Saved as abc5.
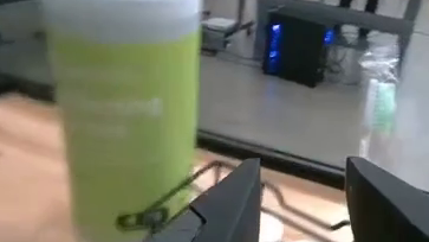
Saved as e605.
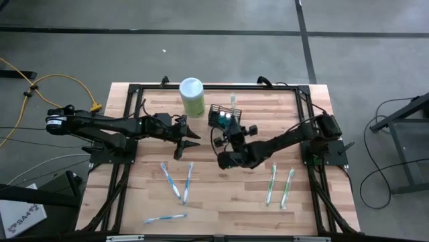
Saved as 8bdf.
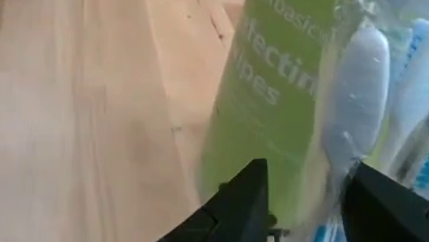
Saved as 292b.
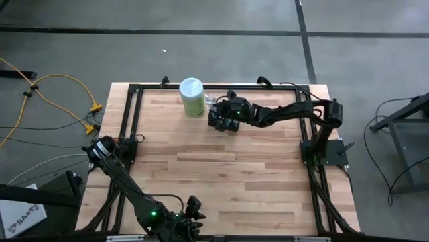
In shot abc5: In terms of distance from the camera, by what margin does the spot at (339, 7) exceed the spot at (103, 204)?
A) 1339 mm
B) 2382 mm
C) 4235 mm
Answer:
B) 2382 mm
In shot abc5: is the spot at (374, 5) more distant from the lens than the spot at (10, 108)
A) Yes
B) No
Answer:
A) Yes
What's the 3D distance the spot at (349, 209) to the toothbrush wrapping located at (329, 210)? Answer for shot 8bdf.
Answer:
14 mm
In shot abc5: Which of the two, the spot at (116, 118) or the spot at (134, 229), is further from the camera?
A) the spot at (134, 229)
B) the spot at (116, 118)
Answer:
A) the spot at (134, 229)
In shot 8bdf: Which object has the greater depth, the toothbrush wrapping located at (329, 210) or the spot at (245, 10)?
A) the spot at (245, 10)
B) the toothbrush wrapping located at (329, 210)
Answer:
A) the spot at (245, 10)
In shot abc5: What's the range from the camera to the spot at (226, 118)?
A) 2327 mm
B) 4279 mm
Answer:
A) 2327 mm
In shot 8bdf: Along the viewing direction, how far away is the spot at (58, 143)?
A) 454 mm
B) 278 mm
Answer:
B) 278 mm
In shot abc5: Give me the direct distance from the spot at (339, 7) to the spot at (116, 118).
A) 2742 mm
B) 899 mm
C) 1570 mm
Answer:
A) 2742 mm
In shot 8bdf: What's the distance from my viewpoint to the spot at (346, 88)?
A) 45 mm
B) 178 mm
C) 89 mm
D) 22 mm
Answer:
C) 89 mm
